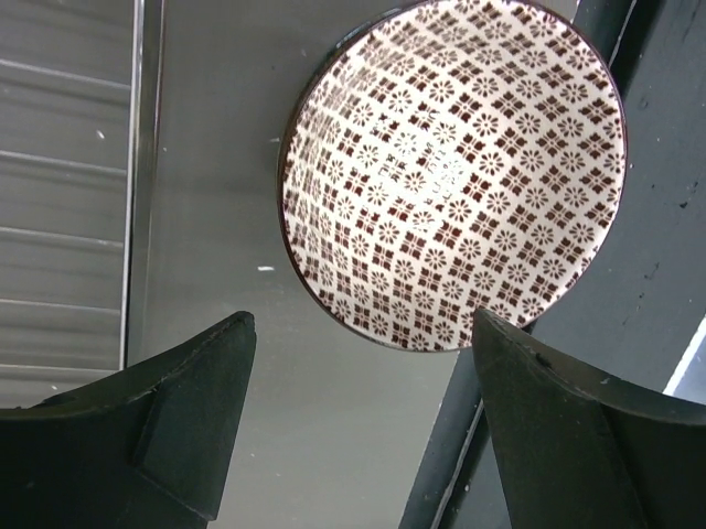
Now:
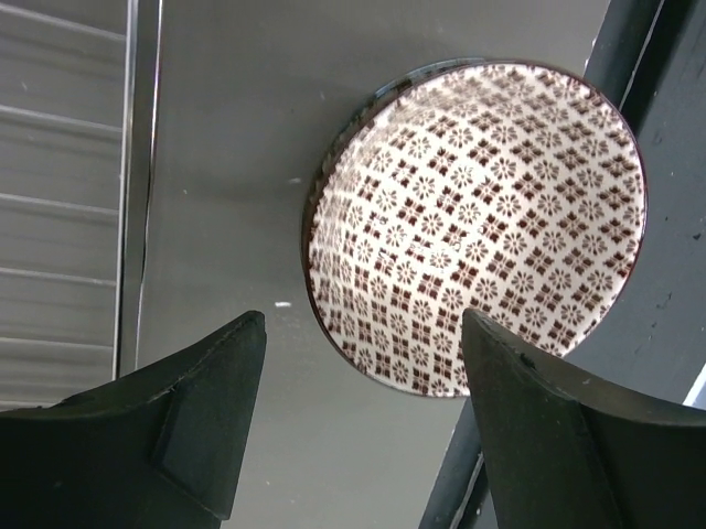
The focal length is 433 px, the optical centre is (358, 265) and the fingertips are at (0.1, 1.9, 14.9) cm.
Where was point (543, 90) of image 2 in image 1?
[520, 30]
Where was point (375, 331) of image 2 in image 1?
[355, 285]
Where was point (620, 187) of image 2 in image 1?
[600, 134]
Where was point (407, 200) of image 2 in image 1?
[389, 156]
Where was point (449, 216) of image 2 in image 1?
[432, 175]
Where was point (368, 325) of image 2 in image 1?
[348, 279]
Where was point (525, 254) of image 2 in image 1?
[508, 212]
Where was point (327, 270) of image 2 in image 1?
[303, 217]
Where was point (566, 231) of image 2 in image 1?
[548, 186]
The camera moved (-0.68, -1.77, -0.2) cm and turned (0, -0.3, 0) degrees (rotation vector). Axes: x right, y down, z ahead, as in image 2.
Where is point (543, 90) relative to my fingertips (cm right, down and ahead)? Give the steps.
Same point in image 1: (520, 30)
Lens distortion: small
Corrected for the turn = (520, 30) rotated by (0, 0.3, 0) degrees = (523, 30)
Shift in y = 30 - 90 = -60 px
Pixels from centre = 30 - 265 = -235 px
Depth = (focal length * move down - pixels from centre * move ahead) / shift = (433 * (-1.77) - (-235) * (-0.2)) / (-60) = (-766.41 - 47) / (-60) = -813.41 / (-60) = 13.6 cm
Right of the camera = (x - centre x) * depth / focal length = (543 - 358) * 13.6 / 433 = 5.8 cm
Down from the camera = (y - centre y) * depth / focal length = (90 - 265) * 13.6 / 433 = -5.5 cm
Offset = (right, down, depth) - fingertips = (5.8, -5.5, 13.6) - (0.1, 1.9, 14.9) = (5.7, -7.4, -1.3) cm
Between the fingers? no
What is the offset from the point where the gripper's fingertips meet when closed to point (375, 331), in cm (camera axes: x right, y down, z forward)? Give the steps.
Same point in image 1: (355, 285)
Lens distortion: small
Corrected for the turn = (355, 285) rotated by (0, 0.3, 0) degrees = (357, 285)
Shift in y = 285 - 331 = -46 px
Pixels from centre = 285 - 265 = 20 px
Depth = (focal length * move down - pixels from centre * move ahead) / shift = (433 * (-1.77) - 20 * (-0.2)) / (-46) = (-766.41 - (-4)) / (-46) = -762.41 / (-46) = 16.6 cm
Right of the camera = (x - centre x) * depth / focal length = (375 - 358) * 16.6 / 433 = 0.7 cm
Down from the camera = (y - centre y) * depth / focal length = (331 - 265) * 16.6 / 433 = 2.5 cm
Offset = (right, down, depth) - fingertips = (0.7, 2.5, 16.6) - (0.1, 1.9, 14.9) = (0.6, 0.6, 1.7) cm
Between the fingers? maybe
